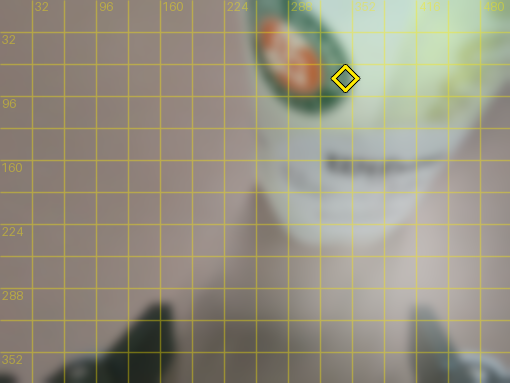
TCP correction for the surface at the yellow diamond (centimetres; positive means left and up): (-1.6, 8.9)
